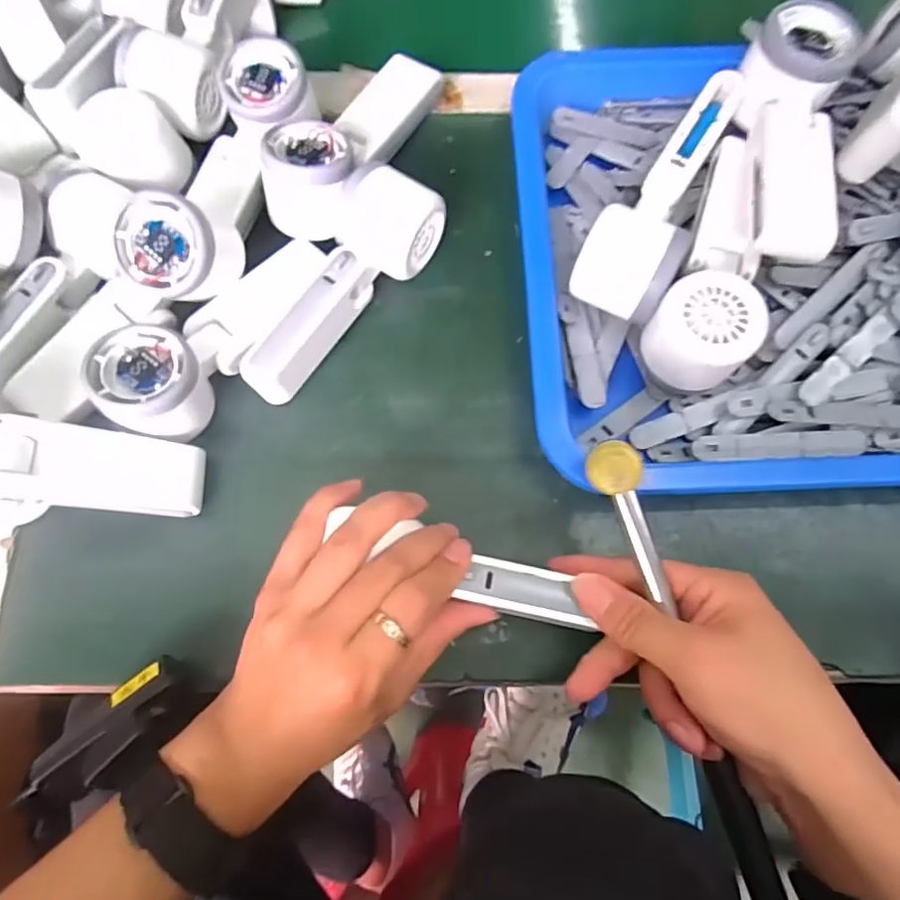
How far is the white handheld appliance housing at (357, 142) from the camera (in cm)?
38.1
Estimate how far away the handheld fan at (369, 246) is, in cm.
34.7
